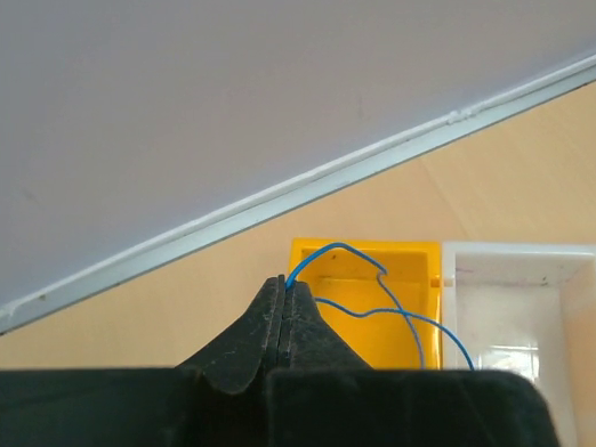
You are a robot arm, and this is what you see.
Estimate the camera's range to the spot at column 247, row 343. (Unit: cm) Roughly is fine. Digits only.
9
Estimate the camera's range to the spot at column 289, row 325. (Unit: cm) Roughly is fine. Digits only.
10
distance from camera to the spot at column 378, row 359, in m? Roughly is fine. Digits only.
0.39
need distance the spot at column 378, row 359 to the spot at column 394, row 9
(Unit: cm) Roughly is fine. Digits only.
29
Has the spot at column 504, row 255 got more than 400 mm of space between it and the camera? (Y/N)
N.
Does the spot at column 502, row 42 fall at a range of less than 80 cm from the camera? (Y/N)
Y.
